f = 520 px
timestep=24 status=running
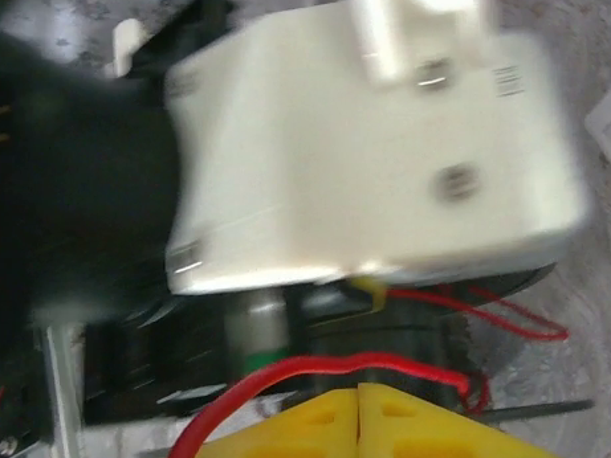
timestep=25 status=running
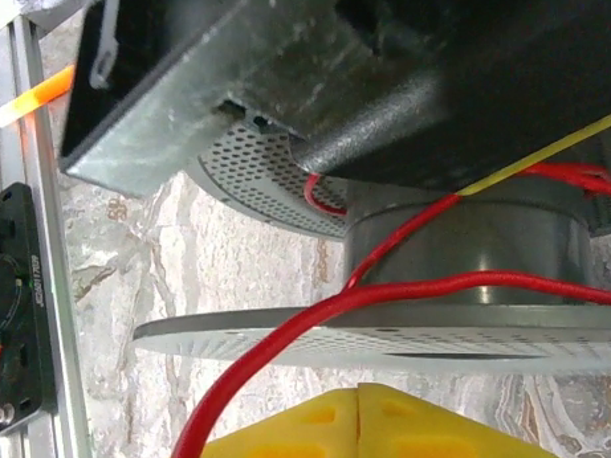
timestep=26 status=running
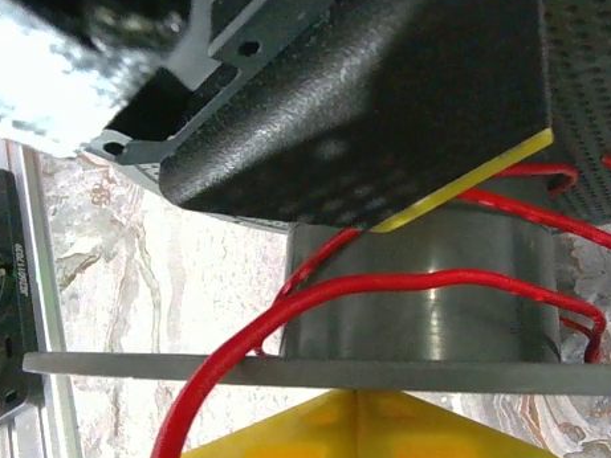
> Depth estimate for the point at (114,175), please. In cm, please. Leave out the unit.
39.2
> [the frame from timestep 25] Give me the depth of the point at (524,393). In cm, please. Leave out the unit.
24.1
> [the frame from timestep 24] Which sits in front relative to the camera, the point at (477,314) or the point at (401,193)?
point at (401,193)
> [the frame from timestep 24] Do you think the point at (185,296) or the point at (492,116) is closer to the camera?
point at (492,116)
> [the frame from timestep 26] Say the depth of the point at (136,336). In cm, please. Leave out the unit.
34.3
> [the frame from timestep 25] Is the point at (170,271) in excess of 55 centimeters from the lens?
No.
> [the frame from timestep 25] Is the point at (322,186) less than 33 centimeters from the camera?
Yes.
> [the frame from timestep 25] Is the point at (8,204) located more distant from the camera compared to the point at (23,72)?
No.
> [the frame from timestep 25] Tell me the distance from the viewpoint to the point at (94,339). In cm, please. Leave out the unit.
38.1
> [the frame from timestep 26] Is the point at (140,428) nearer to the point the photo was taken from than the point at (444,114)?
No.
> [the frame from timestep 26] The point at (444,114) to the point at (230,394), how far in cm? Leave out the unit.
26.3
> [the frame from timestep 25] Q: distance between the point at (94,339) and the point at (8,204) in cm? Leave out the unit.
15.9
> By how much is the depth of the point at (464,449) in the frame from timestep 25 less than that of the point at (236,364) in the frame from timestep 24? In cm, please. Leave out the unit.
4.2
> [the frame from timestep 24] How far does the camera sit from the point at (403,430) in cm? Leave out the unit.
7.3
